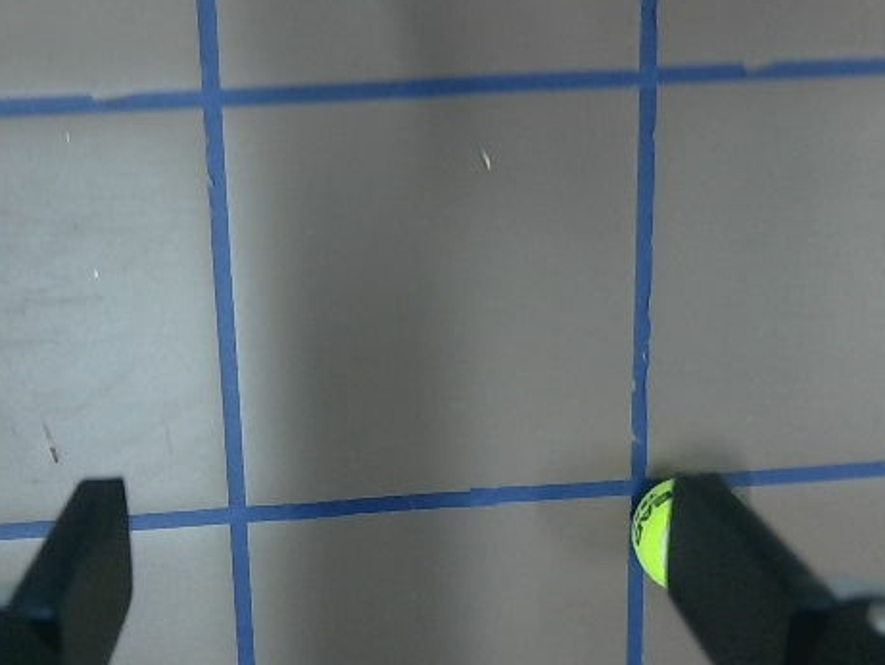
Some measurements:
**Question:** Which way should I jog the tool to line it up with the tennis ball at (651,519), left or right?
(a) left
(b) right
**Answer:** (b)

**Question:** Along the gripper's forward direction, how far do the fingertips have left to the tennis ball at (651,519)?
(a) 32 cm
(b) 53 cm
(c) 144 cm
(d) 87 cm
**Answer:** (a)

